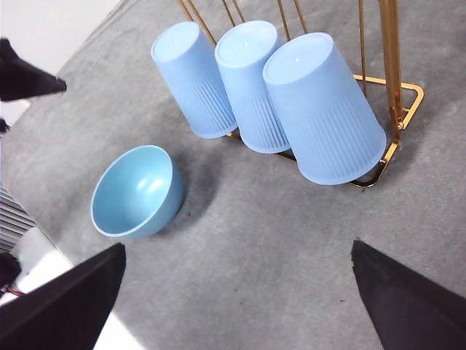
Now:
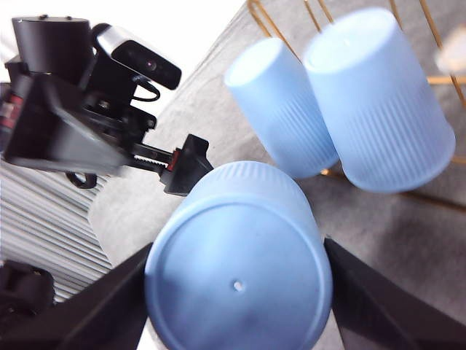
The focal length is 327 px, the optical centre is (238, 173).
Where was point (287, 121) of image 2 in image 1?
[201, 94]
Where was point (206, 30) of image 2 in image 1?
out of view
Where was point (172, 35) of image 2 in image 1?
out of view
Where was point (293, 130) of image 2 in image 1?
[206, 101]
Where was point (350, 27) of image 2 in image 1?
[249, 33]
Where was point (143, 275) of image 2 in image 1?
on the gripper
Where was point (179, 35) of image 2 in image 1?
out of view
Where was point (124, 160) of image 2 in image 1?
moved
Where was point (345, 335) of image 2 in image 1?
on the gripper
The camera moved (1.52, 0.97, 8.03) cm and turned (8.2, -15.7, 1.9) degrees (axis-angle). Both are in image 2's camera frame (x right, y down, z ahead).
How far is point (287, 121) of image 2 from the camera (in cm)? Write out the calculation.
Same point in image 1: (201, 94)
Lens distortion: small
Corrected for the turn = (201, 94) rotated by (-8.2, 15.7, -1.9) degrees = (289, 142)
Parallax in y = 142 − 121 = 21 px
Pixels from centre = 142 − 173 = -31 px
Depth = (focal length × move down − pixels from centre × move ahead) ÷ parallax = (327 × 0.97 − (-31) × 8.03) ÷ 21 = (317.19 − (-248.93)) ÷ 21 = 566.12 ÷ 21 = 27.0 cm
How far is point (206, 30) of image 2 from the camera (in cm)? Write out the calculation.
Same point in image 1: out of view, so can't triangulate
Depth ≈ 85.6 cm
